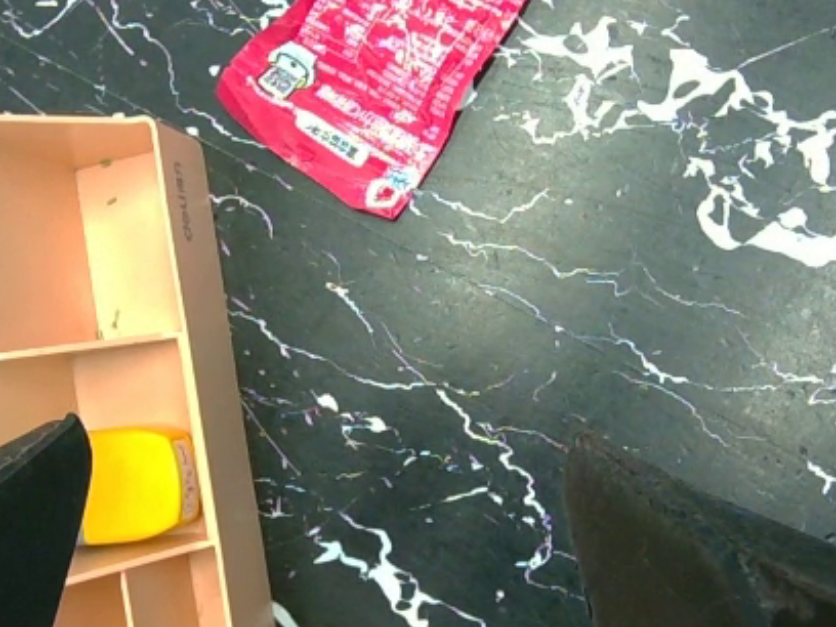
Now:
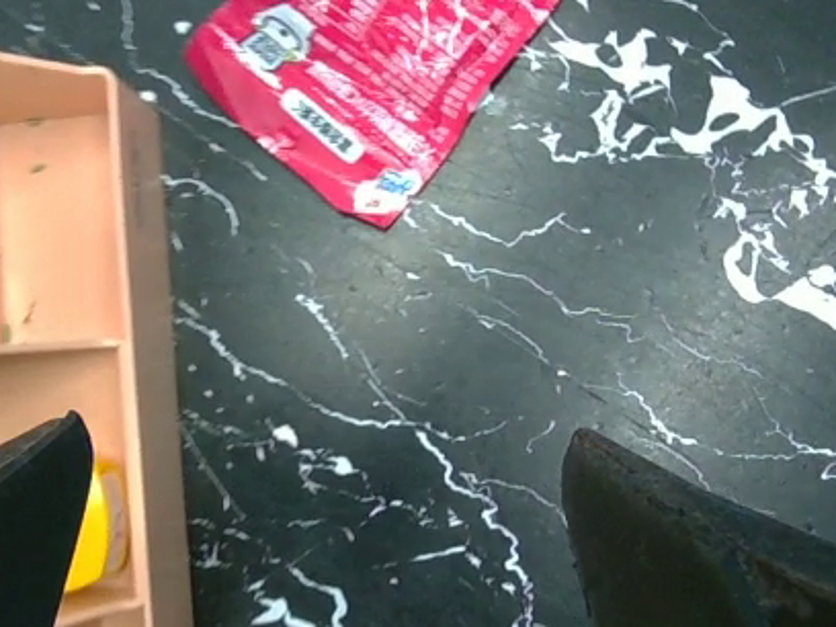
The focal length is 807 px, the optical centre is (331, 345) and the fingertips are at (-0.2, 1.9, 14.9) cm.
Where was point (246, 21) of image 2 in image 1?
[263, 59]
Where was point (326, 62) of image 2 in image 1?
[330, 84]
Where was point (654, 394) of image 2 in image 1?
[644, 340]
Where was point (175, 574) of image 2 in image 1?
[245, 524]
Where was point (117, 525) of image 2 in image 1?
[189, 481]
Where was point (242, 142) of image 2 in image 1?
[271, 160]
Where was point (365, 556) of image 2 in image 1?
[403, 500]
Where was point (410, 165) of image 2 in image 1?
[408, 163]
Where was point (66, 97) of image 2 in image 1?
[124, 142]
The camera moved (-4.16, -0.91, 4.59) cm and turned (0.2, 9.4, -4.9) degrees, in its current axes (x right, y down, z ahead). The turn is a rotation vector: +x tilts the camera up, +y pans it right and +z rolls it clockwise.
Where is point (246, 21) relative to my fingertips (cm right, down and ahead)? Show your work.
Same point in image 1: (263, 59)
Lens distortion: small
Corrected for the turn = (263, 59) rotated by (-0.2, -9.4, 4.9) degrees = (152, 44)
Disparity in x = 152 - 246 = -94 px
Pixels from centre = 152 - 331 = -179 px
Depth = (focal length × move right - pixels from centre × move ahead) / disparity = (807 × (-4.16) - (-179) × 4.59) / (-94) = (-3357.12 - (-821.61)) / (-94) = -2535.51 / (-94) = 27.0 cm
Right of the camera = (x - centre x) × depth / focal length = (246 - 331) × 27.0 / 807 = -2.8 cm
Down from the camera = (y - centre y) × depth / focal length = (21 - 345) × 27.0 / 807 = -10.8 cm
From the fingertips = (right, down, depth) - fingertips = (-2.8, -10.8, 27.0) - (-0.2, 1.9, 14.9) = (-2.6, -12.7, 12.1) cm
Would the fingertips close on that exact spot? no
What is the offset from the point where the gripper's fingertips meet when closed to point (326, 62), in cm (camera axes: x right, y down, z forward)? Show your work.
Same point in image 1: (330, 84)
Lens distortion: small
Corrected for the turn = (330, 84) rotated by (-0.2, -9.4, 4.9) degrees = (219, 79)
Disparity in x = 219 - 326 = -107 px
Pixels from centre = 219 - 331 = -112 px
Depth = (focal length × move right - pixels from centre × move ahead) / disparity = (807 × (-4.16) - (-112) × 4.59) / (-107) = (-3357.12 - (-514.08)) / (-107) = -2843.04 / (-107) = 26.6 cm
Right of the camera = (x - centre x) × depth / focal length = (326 - 331) × 26.6 / 807 = -0.2 cm
Down from the camera = (y - centre y) × depth / focal length = (62 - 345) × 26.6 / 807 = -9.3 cm
From the fingertips = (right, down, depth) - fingertips = (-0.2, -9.3, 26.6) - (-0.2, 1.9, 14.9) = (0.0, -11.2, 11.7) cm
Would the fingertips close on that exact spot? no
